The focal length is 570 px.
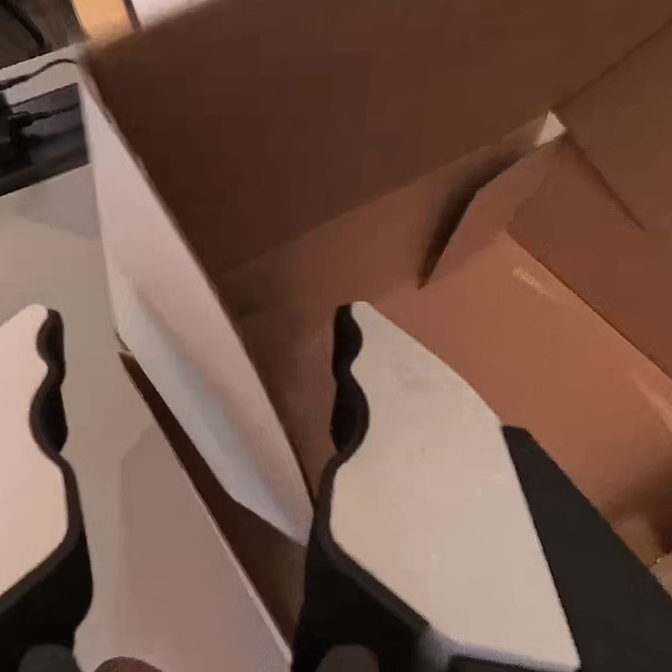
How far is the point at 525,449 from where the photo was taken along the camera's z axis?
0.308 feet

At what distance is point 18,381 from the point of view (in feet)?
0.290

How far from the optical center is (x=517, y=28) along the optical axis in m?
0.225

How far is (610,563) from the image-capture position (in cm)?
7.8

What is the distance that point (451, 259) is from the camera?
0.440 meters

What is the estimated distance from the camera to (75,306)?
0.408 m

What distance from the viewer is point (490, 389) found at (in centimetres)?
41.4

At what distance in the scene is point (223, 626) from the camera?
313 mm

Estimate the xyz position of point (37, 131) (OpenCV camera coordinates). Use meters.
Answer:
(-0.286, -0.194, 0.500)

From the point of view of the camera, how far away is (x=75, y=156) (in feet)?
1.603

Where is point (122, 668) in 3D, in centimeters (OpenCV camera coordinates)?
(-11.6, 18.0, 28.6)
